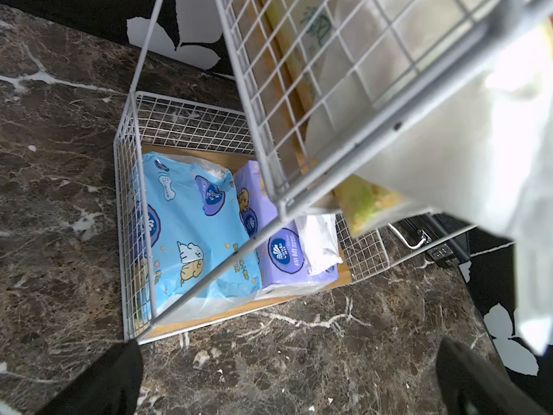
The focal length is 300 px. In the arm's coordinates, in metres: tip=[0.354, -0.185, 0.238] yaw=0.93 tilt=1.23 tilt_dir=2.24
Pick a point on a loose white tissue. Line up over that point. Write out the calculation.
Loose white tissue: at (542, 188)
Spot straight below the gripper: (132, 407)
Error right in the image ≈ 0.007 m
Error up in the image ≈ 0.018 m
Image right, in the arm's axes = (cos(yaw), sin(yaw)) = (cos(0.93), sin(0.93)) = (0.598, 0.802)
Image up, in the arm's axes = (-sin(yaw), cos(yaw)) = (-0.802, 0.598)
Move = error right × image right + error up × image up = 0.007 × (0.598, 0.802) + 0.018 × (-0.802, 0.598) = (-0.010, 0.016) m
Target = tip + move = (0.354, -0.185) + (-0.010, 0.016) = (0.344, -0.169) m
Length of the move = √((-0.010)² + 0.016²) = 0.019 m
Lined up already (within 0.02 m)? 0.019 < 0.02, so yes
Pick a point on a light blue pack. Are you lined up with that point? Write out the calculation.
Light blue pack: at (192, 224)
Spot straight below the gripper: (132, 407)
Error right in the image ≈ -0.003 m
Error up in the image ≈ 0.123 m
Image right, in the arm's axes = (cos(yaw), sin(yaw)) = (cos(0.93), sin(0.93)) = (0.598, 0.802)
Image up, in the arm's axes = (-sin(yaw), cos(yaw)) = (-0.802, 0.598)
Move = error right × image right + error up × image up = -0.003 × (0.598, 0.802) + 0.123 × (-0.802, 0.598) = (-0.100, 0.071) m
Target = tip + move = (0.354, -0.185) + (-0.100, 0.071) = (0.254, -0.114) m
Length of the move = √((-0.100)² + 0.071²) = 0.123 m
Lined up (within 0.02 m)? 0.123 ≥ 0.02, so no
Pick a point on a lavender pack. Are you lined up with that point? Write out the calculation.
Lavender pack: at (278, 248)
Spot straight below the gripper: (132, 407)
Error right in the image ≈ 0.081 m
Error up in the image ≈ 0.122 m
Image right, in the arm's axes = (cos(yaw), sin(yaw)) = (cos(0.93), sin(0.93)) = (0.598, 0.802)
Image up, in the arm's axes = (-sin(yaw), cos(yaw)) = (-0.802, 0.598)
Move = error right × image right + error up × image up = 0.081 × (0.598, 0.802) + 0.122 × (-0.802, 0.598) = (-0.049, 0.138) m
Target = tip + move = (0.354, -0.185) + (-0.049, 0.138) = (0.305, -0.047) m
Length of the move = √((-0.049)² + 0.138²) = 0.146 m
Lined up (within 0.02 m)? 0.146 ≥ 0.02, so no
